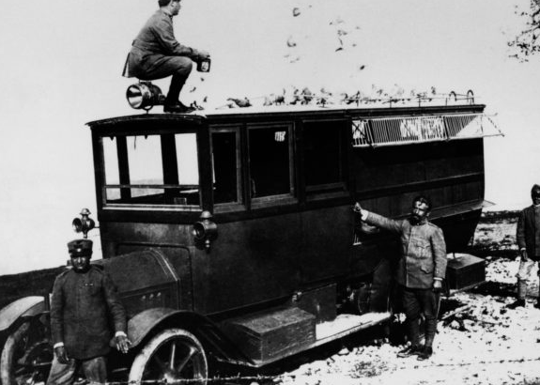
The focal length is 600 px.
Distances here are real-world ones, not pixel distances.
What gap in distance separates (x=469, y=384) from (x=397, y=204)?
2.50 meters

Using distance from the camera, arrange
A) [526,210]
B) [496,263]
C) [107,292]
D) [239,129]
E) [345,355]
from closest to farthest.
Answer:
[107,292], [239,129], [345,355], [526,210], [496,263]

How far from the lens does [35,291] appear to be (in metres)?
9.40

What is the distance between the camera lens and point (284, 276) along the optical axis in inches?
240

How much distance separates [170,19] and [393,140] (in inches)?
118

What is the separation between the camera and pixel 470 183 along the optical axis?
8.91 meters

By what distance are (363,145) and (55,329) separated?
12.4 feet

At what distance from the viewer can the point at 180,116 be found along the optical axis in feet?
17.5

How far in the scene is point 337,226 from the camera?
6.61 m

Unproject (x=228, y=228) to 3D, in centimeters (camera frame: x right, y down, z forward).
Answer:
(-38, 33, 559)

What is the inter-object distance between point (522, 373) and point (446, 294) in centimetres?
201

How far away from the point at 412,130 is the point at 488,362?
9.60ft

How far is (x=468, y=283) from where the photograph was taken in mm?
8071

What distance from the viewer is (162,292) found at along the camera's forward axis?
5443 millimetres

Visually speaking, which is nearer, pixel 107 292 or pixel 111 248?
pixel 107 292

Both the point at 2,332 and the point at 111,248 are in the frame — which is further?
the point at 2,332

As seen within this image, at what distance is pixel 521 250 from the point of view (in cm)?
826

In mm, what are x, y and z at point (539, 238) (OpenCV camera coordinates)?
(3673, 634, 8060)

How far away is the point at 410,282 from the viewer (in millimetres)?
6553

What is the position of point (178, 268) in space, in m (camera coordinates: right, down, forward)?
(-0.83, 0.69, 5.53)

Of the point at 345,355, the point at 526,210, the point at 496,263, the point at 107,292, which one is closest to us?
the point at 107,292

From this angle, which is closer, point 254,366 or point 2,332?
point 254,366

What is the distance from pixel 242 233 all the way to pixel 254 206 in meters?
0.28
